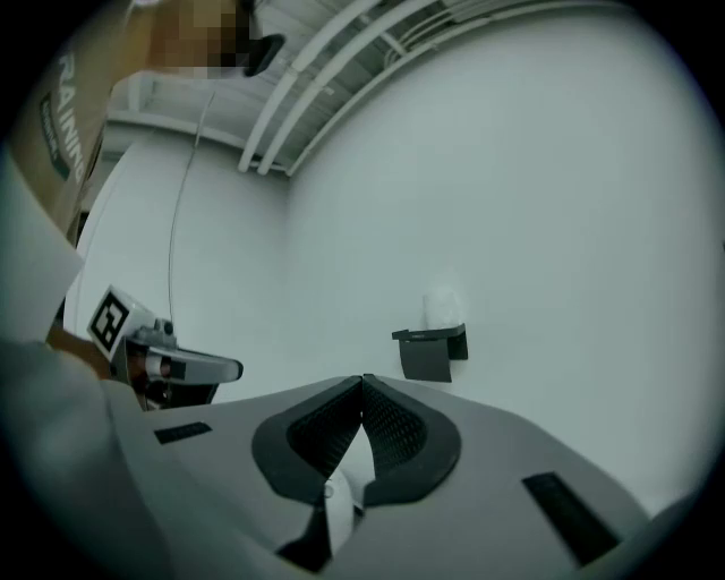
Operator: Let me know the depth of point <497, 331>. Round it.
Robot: Approximately 35 cm.
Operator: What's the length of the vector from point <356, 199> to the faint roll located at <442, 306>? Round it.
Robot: It comes to 62 cm.
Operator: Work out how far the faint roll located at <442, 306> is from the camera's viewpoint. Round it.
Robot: Roughly 39 cm from the viewpoint.
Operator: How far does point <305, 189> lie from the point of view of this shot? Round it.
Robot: It's about 116 cm away.
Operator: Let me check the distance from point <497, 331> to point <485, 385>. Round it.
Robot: Close to 14 cm.
